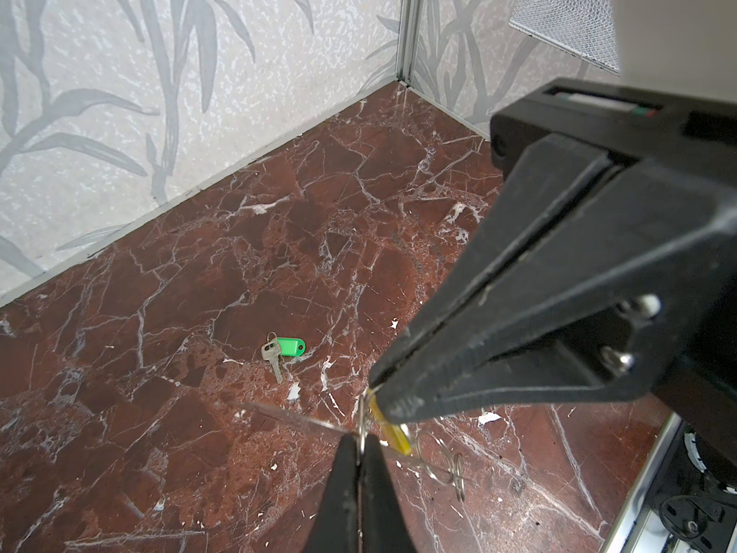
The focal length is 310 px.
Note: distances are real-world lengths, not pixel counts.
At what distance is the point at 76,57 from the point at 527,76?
0.70 metres

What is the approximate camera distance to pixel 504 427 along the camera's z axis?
0.38 m

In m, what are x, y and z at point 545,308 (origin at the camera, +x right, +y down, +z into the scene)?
(0.038, 0.006, 0.067)

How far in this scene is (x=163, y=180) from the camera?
0.53m

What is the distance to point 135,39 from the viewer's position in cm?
39.5

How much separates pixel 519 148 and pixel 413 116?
626mm

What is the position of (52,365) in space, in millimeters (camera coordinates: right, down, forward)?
(-413, 108, 395)

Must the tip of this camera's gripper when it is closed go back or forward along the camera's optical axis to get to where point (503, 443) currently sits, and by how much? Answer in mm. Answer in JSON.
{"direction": "forward", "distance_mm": 280}

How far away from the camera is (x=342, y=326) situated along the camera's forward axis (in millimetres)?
435

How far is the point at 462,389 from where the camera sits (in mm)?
88

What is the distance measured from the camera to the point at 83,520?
1.059 feet

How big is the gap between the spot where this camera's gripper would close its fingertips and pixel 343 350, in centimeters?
33.0

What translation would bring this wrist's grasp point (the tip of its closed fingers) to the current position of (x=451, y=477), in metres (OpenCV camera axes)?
(0.096, 0.161, 0.258)

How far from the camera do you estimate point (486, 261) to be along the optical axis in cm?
7.9

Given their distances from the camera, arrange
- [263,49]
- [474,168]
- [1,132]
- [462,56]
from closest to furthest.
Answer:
[1,132]
[263,49]
[474,168]
[462,56]

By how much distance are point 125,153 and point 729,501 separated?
34.16 inches

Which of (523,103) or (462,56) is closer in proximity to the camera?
(523,103)

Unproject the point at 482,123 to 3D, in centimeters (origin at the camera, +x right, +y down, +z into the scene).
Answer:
(25.5, -32.1, 70.3)

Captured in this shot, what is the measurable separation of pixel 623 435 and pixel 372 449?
45.0cm

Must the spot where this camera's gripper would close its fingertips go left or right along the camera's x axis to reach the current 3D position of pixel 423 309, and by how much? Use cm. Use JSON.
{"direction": "right", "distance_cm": 1.8}

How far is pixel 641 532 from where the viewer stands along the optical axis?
0.34 metres

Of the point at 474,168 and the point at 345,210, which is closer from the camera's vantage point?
the point at 345,210

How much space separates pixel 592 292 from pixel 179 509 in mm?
433

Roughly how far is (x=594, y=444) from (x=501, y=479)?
124 millimetres

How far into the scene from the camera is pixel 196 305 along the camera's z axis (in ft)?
1.45

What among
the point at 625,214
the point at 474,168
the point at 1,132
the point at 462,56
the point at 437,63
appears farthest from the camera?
the point at 437,63

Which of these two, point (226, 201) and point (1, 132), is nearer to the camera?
point (1, 132)
